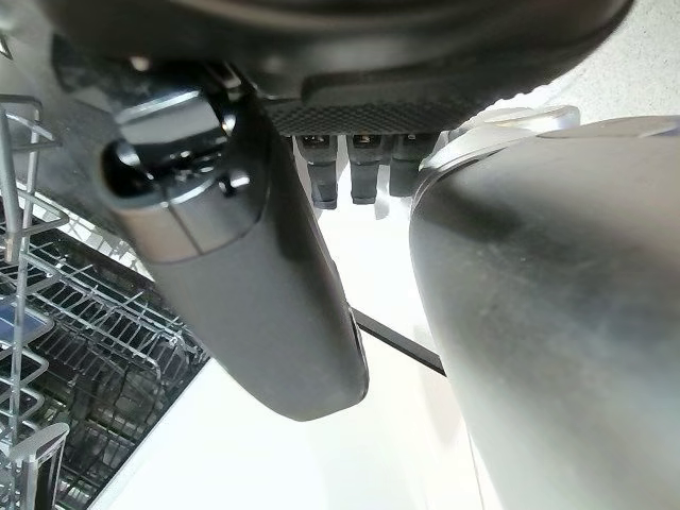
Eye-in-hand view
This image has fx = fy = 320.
pixel column 317, row 232 camera depth (centimeters) = 6.4
pixel column 491, row 408–pixel column 507, row 396 distance (centimeters) = 0.7
pixel column 507, row 396 depth value (centimeters) = 7.2
